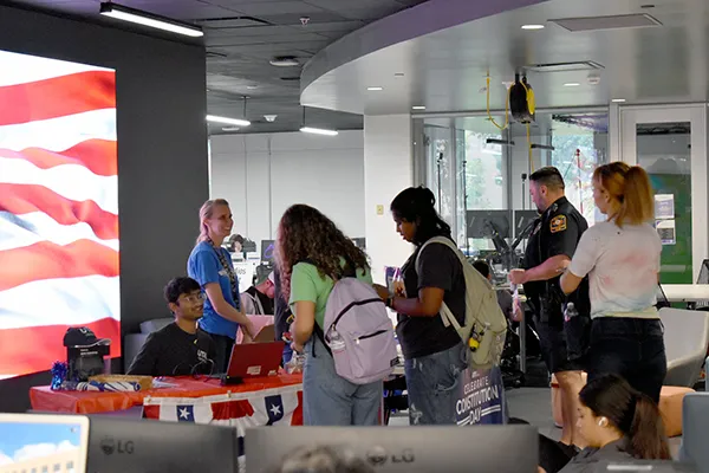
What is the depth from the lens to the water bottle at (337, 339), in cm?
412.1
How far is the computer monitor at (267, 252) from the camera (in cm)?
1829.7
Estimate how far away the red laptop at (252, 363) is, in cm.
485.5
